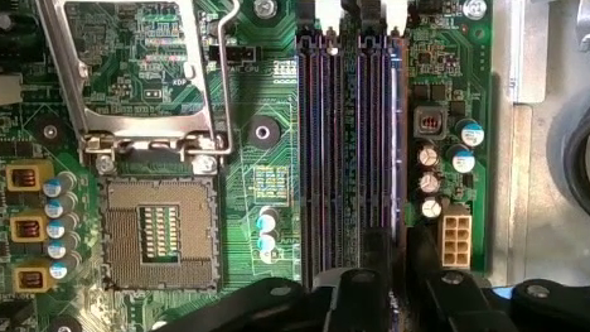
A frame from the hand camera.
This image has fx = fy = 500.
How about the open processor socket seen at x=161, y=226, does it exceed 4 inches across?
No.
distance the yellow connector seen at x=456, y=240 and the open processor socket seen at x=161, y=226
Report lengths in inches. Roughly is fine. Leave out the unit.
4
